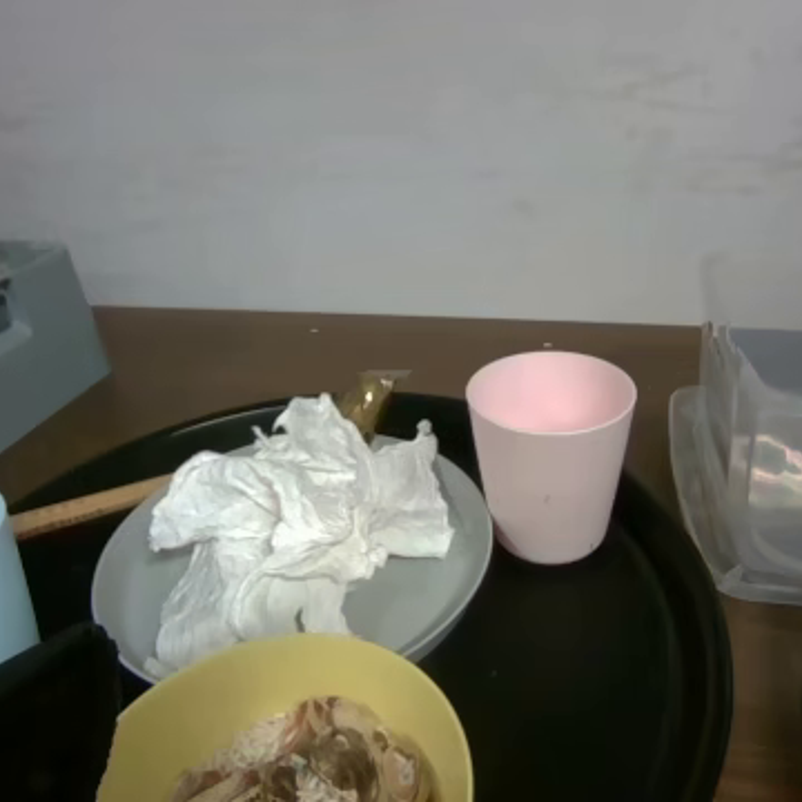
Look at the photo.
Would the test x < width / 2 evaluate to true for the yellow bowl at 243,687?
yes
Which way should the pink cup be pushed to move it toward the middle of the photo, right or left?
left
